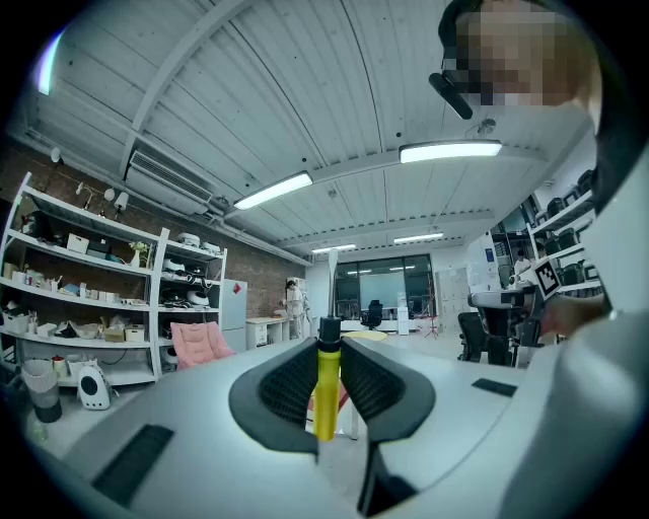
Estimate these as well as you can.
Question: Which one is closer to the lens, the surface at column 428, row 196 or the surface at column 233, row 140, in this image? Tell me briefly.
Answer: The surface at column 233, row 140, I think.

Question: For this image, determine the depth of the surface at column 438, row 255. Tell me briefly.
Answer: Estimated at 4.50 m.

Question: Based on this photo, what's the distance between the surface at column 393, row 176 and the surface at column 428, row 196? Tell me briefly.
Answer: Somewhere around 0.91 m.

Question: Estimate depth: the surface at column 267, row 258. Tell me briefly.
Answer: Estimated at 4.16 m.

Question: What's the distance to the surface at column 224, row 321 from the camera position? Tell me briefly.
Answer: 2.10 m.

Question: Measure how far the surface at column 438, row 255 and the surface at column 224, row 321 are from each other. Tell me briefly.
Answer: About 6.03 m apart.

Question: Tell me the distance from the viewpoint to the surface at column 455, row 352. Tell me briefly.
Answer: That's 2.14 m.

